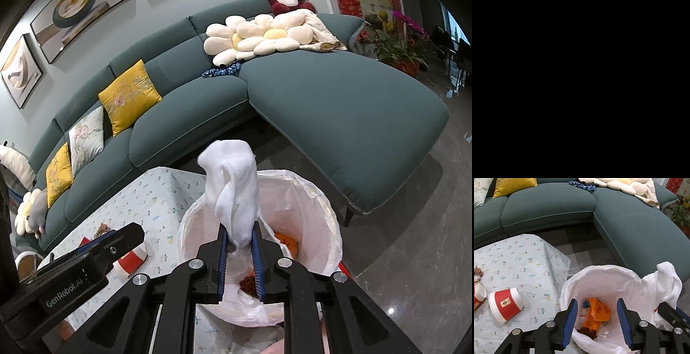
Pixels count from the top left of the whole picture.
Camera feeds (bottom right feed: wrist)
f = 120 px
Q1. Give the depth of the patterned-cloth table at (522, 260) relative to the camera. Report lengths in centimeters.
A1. 34.9 cm.

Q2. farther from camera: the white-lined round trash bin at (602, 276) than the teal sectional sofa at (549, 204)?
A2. No.

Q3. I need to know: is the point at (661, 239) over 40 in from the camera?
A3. No.

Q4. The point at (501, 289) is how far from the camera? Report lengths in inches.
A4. 11.2 in.

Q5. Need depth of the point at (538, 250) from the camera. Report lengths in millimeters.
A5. 380 mm.

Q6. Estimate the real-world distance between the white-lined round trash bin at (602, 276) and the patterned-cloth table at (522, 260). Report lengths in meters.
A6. 0.257 m.

